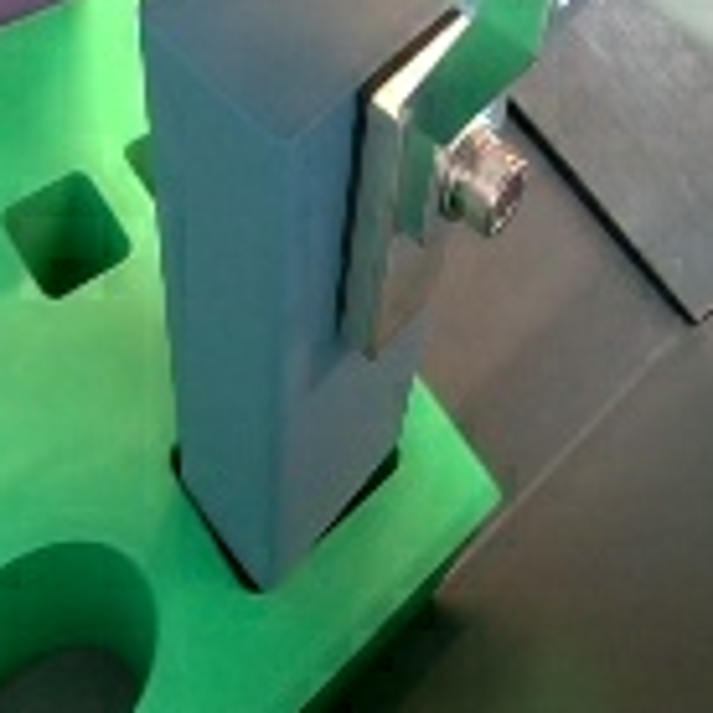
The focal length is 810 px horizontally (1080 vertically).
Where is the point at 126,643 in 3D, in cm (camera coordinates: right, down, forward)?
(-5.9, 5.5, 20.1)

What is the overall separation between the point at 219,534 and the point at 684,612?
9.1 centimetres

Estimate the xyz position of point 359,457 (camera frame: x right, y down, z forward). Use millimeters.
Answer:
(0, 17, 182)

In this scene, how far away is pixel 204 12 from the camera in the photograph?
0.385 feet

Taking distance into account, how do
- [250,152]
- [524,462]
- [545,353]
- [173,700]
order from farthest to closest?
[545,353] > [524,462] > [173,700] > [250,152]

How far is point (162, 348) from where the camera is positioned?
201 mm

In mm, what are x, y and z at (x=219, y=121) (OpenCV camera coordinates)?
(-19, -25, 113)

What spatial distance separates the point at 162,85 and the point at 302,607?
9.7 centimetres

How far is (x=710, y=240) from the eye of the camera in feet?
1.098

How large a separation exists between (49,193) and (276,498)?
0.105 meters

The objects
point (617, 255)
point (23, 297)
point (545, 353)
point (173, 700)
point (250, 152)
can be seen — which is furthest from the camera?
point (617, 255)

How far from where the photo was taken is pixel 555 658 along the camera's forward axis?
15.8 cm

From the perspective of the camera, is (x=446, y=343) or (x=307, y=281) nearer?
(x=307, y=281)

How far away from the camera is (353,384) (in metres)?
0.161

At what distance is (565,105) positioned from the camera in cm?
35.6

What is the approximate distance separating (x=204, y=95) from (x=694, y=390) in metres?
0.189

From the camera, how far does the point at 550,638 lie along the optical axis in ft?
0.550

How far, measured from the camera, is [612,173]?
1.141 ft

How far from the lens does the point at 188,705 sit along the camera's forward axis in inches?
6.48

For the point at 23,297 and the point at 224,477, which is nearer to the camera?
the point at 224,477

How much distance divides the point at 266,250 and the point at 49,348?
9.5 cm
